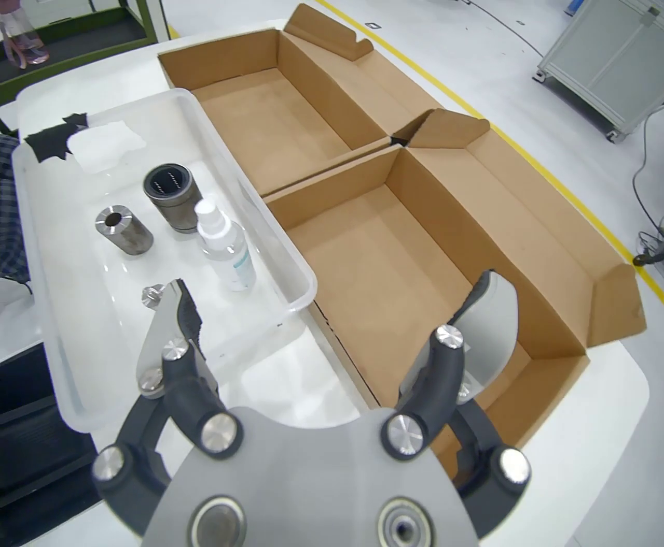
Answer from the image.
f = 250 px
Is it the case that the point at (388,296) lies farther from the camera than the bottle at (226,247)?
yep

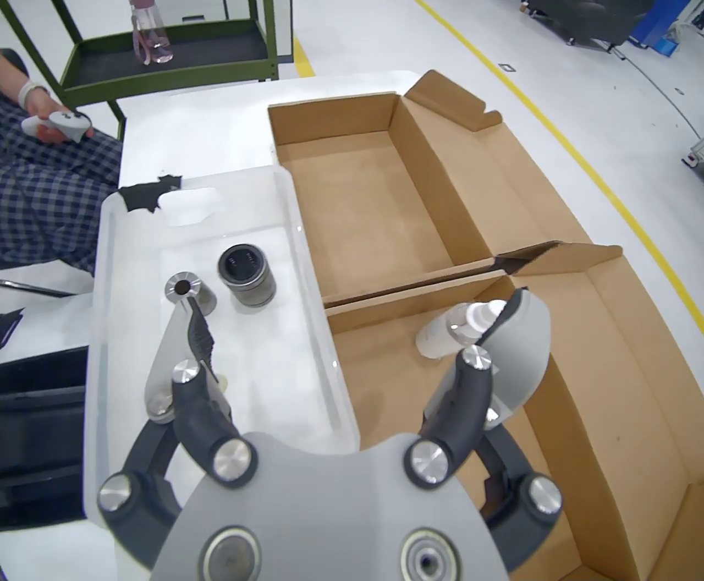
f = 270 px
Is it the case that the little white bottle at (449,332) lies farther from the camera than the point at (482,198)?
nope

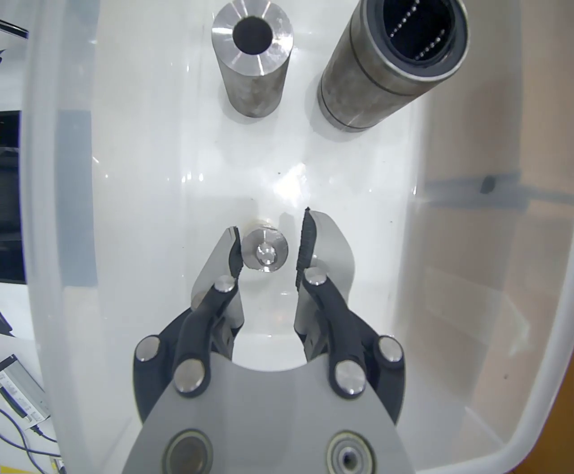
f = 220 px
Is it the case that the point at (183,199) lies farther from the camera than the grooved linear bearing at (390,63)?
yep

